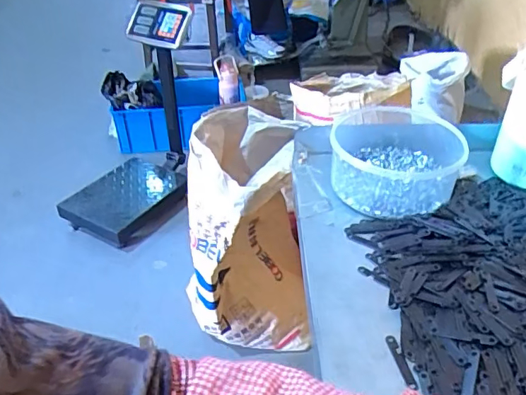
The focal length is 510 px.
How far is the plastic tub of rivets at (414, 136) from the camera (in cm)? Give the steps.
Endpoints: (331, 160), (467, 160)
Physical size ≈ 16.4 cm
Apparent size = 467 − 331 = 136 px
Distance = focal length × physical size ÷ apparent size = 510 × 16.4 ÷ 136 = 61.5 cm
